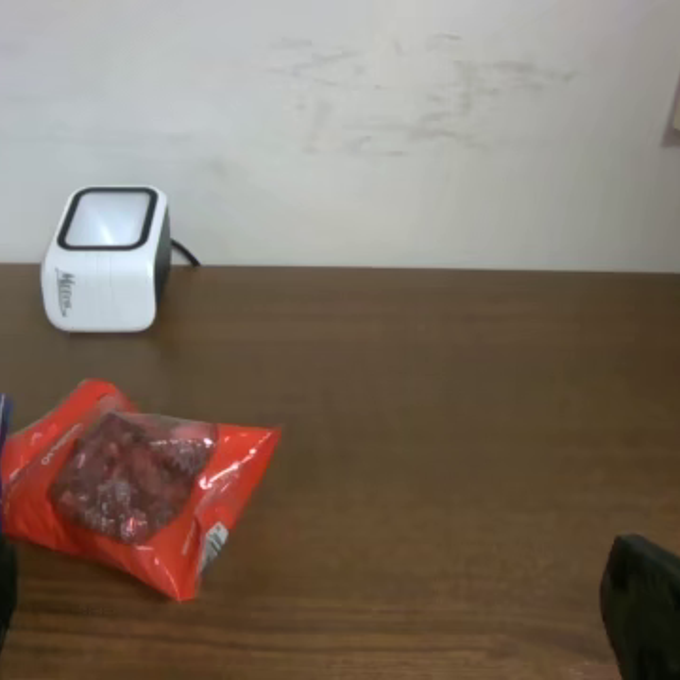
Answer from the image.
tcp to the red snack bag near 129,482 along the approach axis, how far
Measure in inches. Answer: Roughly 6.5in
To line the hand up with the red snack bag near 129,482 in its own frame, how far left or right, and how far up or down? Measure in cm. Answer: Left: 8.6cm, down: 11.3cm
